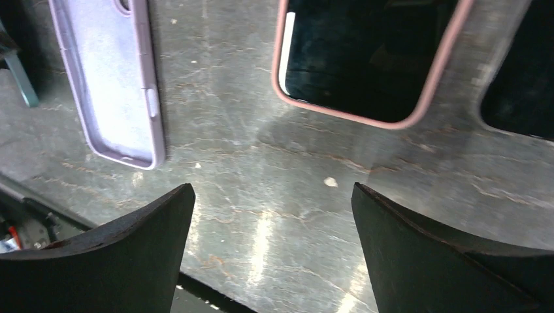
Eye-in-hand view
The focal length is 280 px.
sideways move needed to align with the pink-rimmed case at 460,13? Report lengths in mm. Number only. Positive means right. 75
How far must you still advance to be level with the lilac phone case at 102,30? Report lengths in mm. Number only. 112
What's the spacing between the jaw tips and the pink-edged phone at 362,49? Report lengths in mm. Number only. 81
gripper has to go right for the lilac phone case at 102,30? no
